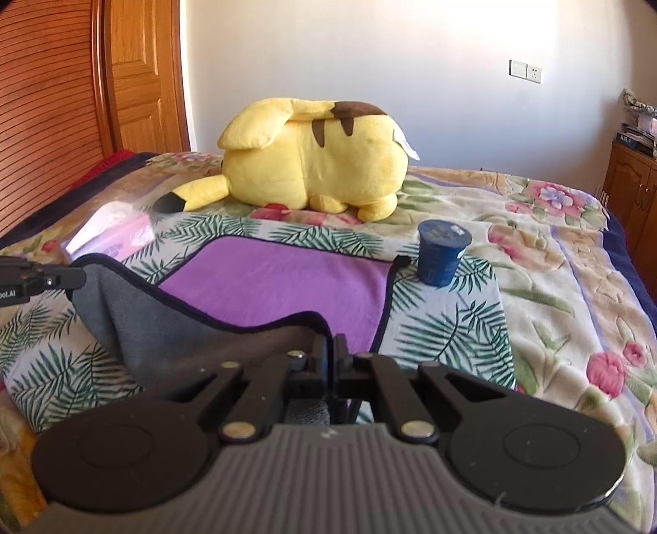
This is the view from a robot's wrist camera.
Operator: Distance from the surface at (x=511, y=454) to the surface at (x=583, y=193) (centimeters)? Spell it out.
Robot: ninety-three centimetres
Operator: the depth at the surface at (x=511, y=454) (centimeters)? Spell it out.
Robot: four centimetres
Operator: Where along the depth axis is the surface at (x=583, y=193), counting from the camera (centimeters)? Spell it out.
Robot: sixty-two centimetres
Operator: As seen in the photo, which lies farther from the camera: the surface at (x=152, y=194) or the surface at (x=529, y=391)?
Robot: the surface at (x=152, y=194)
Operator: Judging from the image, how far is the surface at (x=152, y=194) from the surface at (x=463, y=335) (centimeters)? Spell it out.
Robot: seventy-four centimetres
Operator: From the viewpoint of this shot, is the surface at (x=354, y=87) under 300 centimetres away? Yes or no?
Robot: yes
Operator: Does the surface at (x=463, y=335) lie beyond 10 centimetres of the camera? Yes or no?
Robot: yes
